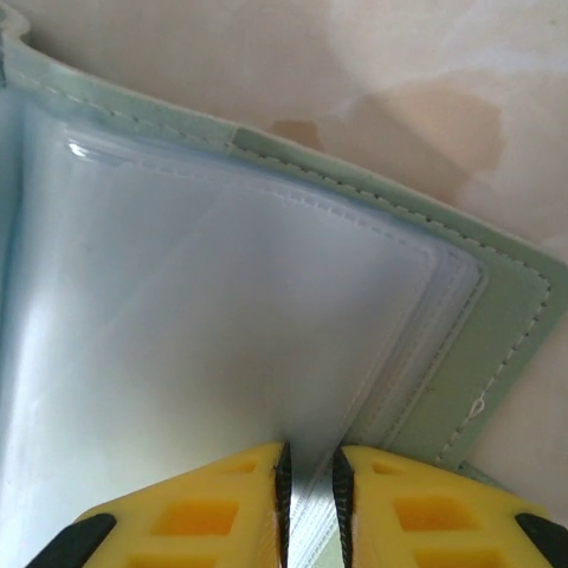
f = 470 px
Fingertips to the green cover at (528, 292), what's the distance (cm)? 5.2cm
